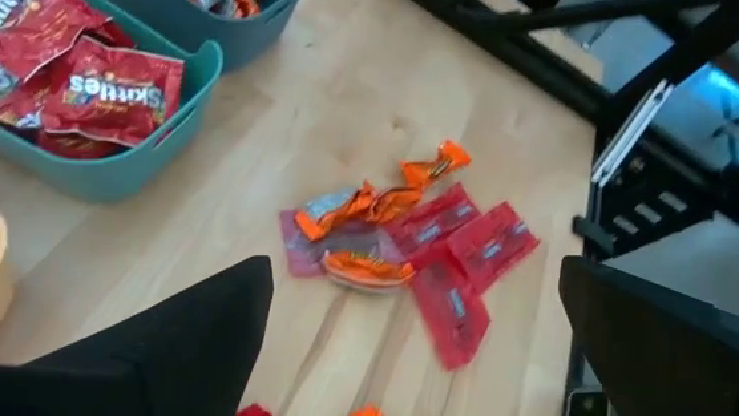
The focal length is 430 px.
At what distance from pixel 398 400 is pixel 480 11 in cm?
51.0

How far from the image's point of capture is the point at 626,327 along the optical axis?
0.265 ft

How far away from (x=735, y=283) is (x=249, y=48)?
2793mm

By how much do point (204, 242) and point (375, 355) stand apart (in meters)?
0.161

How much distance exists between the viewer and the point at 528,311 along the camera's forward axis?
0.423 metres

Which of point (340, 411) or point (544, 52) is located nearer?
point (340, 411)

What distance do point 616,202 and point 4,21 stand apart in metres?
0.791

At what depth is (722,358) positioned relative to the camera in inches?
2.38

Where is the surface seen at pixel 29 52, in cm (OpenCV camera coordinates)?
(-22.4, -10.3, 28.8)

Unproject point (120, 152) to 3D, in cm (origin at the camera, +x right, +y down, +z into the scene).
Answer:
(-18.6, -4.2, 32.5)

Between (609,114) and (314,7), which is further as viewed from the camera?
(609,114)

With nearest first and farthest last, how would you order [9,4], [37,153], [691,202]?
[37,153]
[9,4]
[691,202]

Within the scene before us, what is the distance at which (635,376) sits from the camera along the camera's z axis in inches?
3.11

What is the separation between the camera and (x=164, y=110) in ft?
1.074

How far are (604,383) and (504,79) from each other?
1.855 ft

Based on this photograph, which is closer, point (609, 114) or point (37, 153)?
point (37, 153)

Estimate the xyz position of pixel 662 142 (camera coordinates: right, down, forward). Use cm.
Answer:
(45.7, -10.2, 65.1)

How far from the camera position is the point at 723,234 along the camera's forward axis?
2.378 m

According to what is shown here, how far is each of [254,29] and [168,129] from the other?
0.440 feet

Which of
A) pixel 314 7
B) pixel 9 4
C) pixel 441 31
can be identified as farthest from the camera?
pixel 441 31

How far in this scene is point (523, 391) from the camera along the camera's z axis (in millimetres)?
381

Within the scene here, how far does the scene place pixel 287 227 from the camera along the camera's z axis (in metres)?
0.365

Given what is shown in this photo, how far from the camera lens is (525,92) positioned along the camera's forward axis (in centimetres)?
59.6
